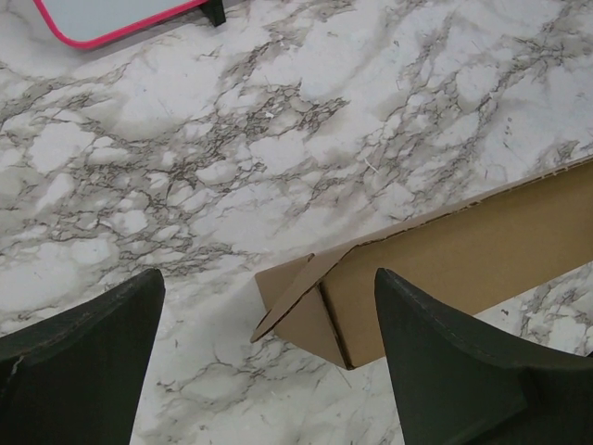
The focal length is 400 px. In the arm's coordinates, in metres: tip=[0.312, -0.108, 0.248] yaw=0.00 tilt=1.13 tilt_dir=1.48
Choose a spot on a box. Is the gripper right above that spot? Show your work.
Box: pixel (478, 250)
Where the gripper would land: (227, 309)
Gap right in the image ≈ 0.128 m
Gap up in the image ≈ 0.024 m
Image right, in the arm's axes = (cos(yaw), sin(yaw)) = (cos(0.00), sin(0.00)) = (1.000, 0.000)
Image up, in the arm's axes = (-sin(yaw), cos(yaw)) = (0.000, 1.000)
Move = gap right × image right + gap up × image up = 0.128 × (1.000, 0.000) + 0.024 × (0.000, 1.000) = (0.128, 0.024) m
Goal = tip + move = (0.312, -0.108) + (0.128, 0.024) = (0.440, -0.084) m
Length of the move = √(0.128² + 0.024²) = 0.130 m
Lined up (within 0.02 m)? 0.130 ≥ 0.02, so no
